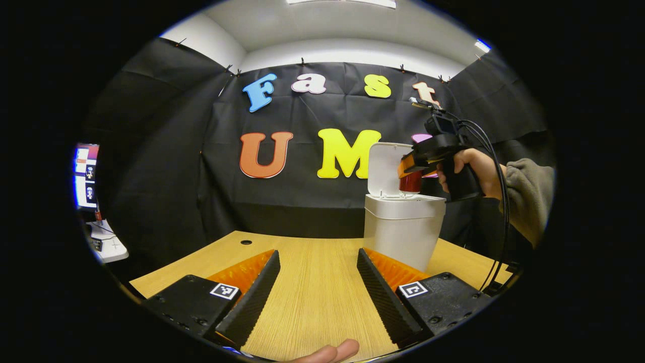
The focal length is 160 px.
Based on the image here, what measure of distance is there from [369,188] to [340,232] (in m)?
0.37

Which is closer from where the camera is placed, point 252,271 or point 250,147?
point 252,271

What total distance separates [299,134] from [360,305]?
0.88 meters

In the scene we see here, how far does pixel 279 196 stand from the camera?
0.79 m

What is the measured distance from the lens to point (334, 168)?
82.5cm

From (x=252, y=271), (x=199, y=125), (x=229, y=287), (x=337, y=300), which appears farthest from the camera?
(x=199, y=125)

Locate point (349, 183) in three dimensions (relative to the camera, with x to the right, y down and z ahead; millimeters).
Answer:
(151, -13, 815)

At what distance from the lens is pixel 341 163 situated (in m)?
0.83

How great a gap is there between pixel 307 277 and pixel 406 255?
0.29 m

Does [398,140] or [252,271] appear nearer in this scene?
[252,271]

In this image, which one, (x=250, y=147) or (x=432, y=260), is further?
(x=250, y=147)

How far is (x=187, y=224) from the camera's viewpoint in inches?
25.36

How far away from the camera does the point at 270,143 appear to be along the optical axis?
2.698 ft

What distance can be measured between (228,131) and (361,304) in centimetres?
106.0

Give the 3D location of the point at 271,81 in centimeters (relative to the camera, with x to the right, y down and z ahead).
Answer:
(-33.3, -80.8, 84.7)

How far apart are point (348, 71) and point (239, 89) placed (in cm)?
79.0

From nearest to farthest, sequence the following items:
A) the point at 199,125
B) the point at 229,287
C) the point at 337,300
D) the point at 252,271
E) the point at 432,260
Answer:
the point at 229,287
the point at 252,271
the point at 337,300
the point at 432,260
the point at 199,125

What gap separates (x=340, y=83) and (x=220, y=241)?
125.9cm

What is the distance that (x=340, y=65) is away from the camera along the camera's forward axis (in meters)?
0.88

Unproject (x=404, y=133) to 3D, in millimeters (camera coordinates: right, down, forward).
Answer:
(543, -384, 893)

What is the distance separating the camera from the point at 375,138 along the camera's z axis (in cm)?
85.6

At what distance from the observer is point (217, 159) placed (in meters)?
0.77

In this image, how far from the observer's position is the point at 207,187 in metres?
0.76
